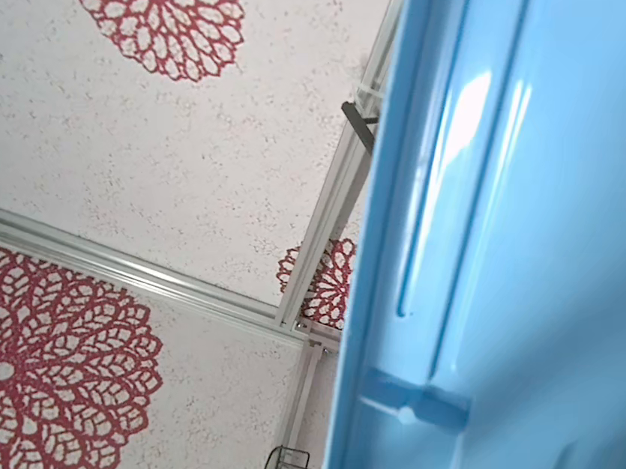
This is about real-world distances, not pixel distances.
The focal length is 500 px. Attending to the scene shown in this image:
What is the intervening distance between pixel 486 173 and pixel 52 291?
83.6 cm

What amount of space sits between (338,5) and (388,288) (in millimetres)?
450

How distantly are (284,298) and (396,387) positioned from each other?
0.69 meters

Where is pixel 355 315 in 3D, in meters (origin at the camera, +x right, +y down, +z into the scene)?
(0.009, 0.016, 0.101)

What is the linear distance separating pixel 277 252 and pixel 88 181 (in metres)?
0.26

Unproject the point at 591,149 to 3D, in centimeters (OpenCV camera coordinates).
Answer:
(4.9, -1.4, 8.3)

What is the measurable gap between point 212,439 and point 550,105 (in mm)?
732

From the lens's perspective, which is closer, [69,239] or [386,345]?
[386,345]

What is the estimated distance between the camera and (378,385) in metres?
0.10

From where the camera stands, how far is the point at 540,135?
86 millimetres

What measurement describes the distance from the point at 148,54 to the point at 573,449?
58.8 centimetres

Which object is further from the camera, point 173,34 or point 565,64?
point 173,34

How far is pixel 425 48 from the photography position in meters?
0.09

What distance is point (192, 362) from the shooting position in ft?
2.60

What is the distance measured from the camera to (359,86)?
0.51 m

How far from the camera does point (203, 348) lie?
2.660 ft

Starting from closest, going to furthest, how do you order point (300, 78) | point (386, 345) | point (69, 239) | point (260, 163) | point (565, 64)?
point (565, 64) → point (386, 345) → point (300, 78) → point (260, 163) → point (69, 239)

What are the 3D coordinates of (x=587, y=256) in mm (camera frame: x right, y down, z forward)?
(51, 4, 86)

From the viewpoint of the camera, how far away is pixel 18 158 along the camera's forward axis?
2.489 feet

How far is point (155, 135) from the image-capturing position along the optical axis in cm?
66.9

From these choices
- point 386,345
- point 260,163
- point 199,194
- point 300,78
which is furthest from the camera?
point 199,194

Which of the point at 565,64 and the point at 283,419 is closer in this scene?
the point at 565,64

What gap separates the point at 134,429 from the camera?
2.356 feet
